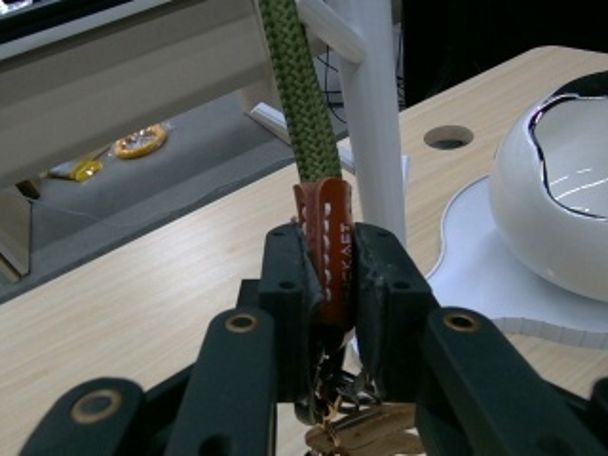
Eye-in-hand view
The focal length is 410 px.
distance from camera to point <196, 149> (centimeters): 203
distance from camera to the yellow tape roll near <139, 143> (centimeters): 212
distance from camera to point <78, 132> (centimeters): 135
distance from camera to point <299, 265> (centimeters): 9
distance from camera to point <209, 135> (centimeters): 213
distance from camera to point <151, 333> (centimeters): 31
